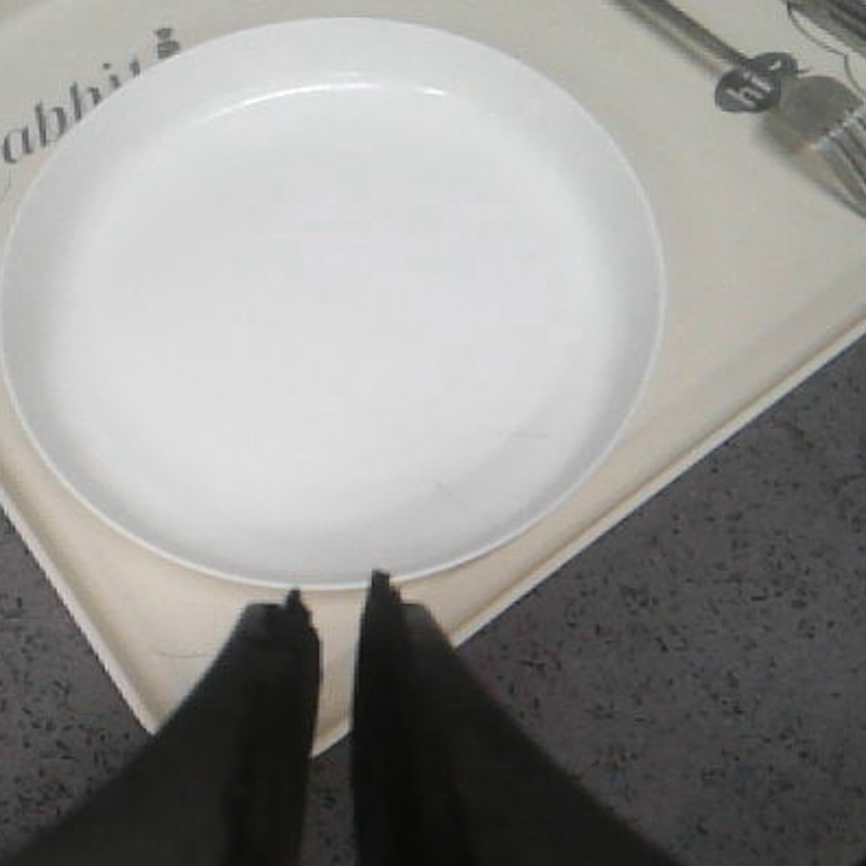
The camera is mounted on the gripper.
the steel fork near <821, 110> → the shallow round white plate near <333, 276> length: 15.8 cm
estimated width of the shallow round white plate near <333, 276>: 18.4 cm
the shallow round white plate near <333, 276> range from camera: 32.0 cm
